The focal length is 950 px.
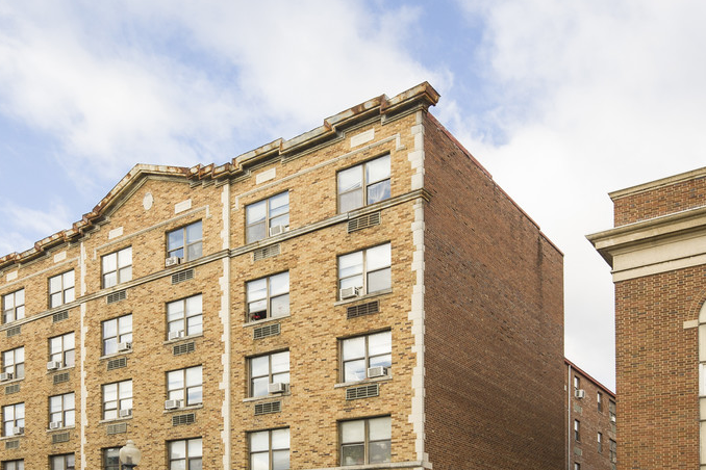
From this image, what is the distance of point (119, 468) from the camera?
36093 millimetres

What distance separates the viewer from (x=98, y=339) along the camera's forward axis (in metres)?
38.2

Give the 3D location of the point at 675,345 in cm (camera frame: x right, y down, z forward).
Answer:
(762, 265, 2310)

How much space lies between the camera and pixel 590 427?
145ft

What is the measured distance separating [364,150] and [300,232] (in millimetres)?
3457

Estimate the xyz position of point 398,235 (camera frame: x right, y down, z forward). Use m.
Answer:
(1.37, 0.02, 29.10)

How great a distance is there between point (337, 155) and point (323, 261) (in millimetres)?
3524

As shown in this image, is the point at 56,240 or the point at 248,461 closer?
the point at 248,461

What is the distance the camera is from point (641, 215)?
24266mm

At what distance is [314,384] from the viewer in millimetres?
29936

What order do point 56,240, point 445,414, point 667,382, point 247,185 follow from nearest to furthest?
point 667,382 → point 445,414 → point 247,185 → point 56,240

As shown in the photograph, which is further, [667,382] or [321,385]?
[321,385]

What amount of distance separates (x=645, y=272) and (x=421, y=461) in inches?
320

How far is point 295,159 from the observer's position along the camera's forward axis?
3235 cm

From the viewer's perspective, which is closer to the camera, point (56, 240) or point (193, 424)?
point (193, 424)

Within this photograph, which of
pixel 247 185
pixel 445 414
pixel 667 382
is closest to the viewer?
pixel 667 382

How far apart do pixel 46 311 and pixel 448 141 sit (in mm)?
20470

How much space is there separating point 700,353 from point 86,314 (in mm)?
25135

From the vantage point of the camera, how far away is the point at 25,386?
41.2 metres

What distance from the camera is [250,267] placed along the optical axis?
32.8 m

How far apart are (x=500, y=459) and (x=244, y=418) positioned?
8.67m

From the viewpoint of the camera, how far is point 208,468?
3242 centimetres

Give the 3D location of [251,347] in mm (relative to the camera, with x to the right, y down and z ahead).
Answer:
(-3469, 3864, 32097)
